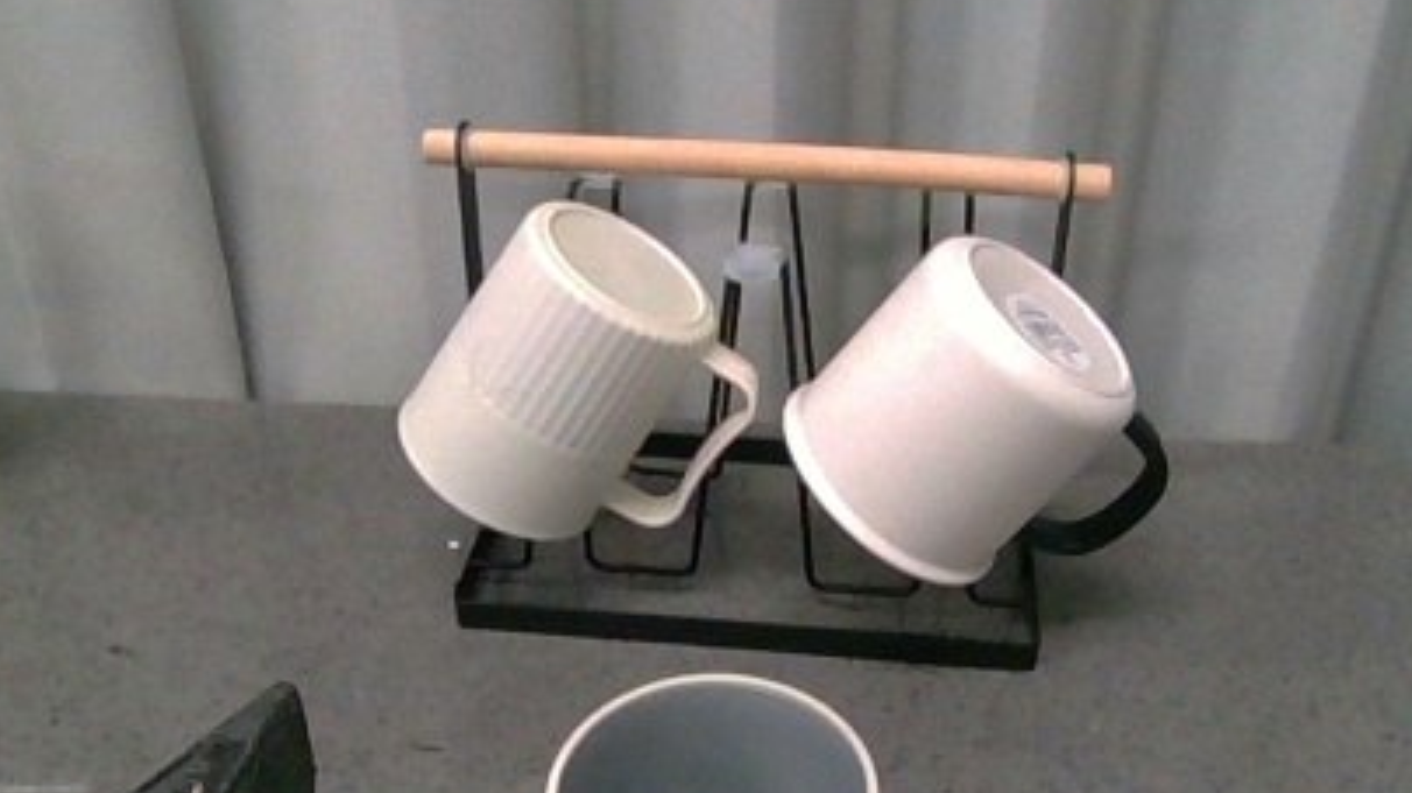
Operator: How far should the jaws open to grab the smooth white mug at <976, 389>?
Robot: 11.1 cm
